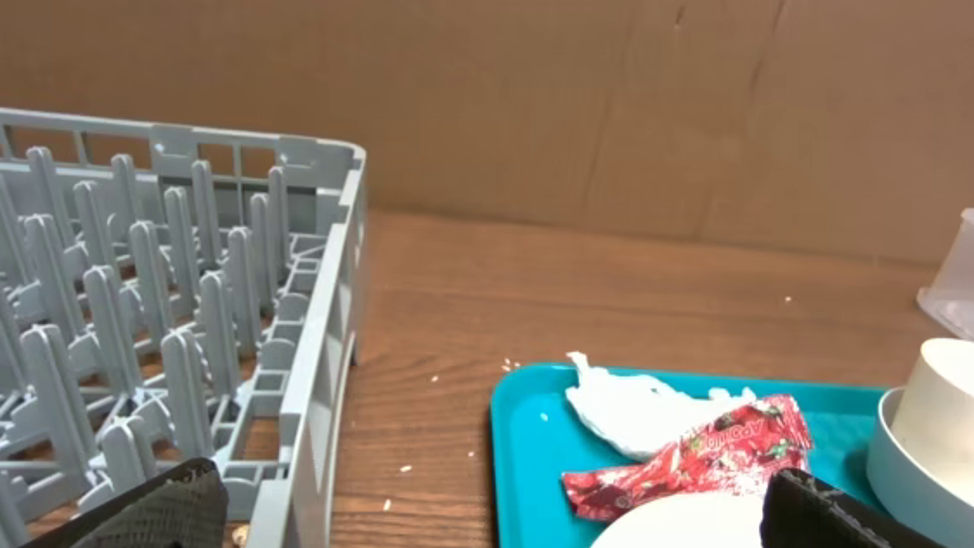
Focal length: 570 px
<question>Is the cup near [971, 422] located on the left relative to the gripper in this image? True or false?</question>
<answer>False</answer>
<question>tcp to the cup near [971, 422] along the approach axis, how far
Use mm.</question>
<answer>Roughly 158 millimetres.</answer>
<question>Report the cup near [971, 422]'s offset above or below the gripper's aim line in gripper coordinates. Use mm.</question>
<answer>For the arm to point straight at the cup near [971, 422], its up/down shift in the tool frame is 114 millimetres down.</answer>
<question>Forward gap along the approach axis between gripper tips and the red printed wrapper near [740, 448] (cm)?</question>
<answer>Roughly 16.8 centimetres.</answer>
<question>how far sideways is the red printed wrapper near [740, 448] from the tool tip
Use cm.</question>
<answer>13.4 centimetres right to line up with the red printed wrapper near [740, 448].</answer>
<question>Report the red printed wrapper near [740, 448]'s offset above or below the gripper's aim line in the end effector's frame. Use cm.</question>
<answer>For the arm to point straight at the red printed wrapper near [740, 448], its up/down shift in the gripper frame is 14.1 centimetres down.</answer>
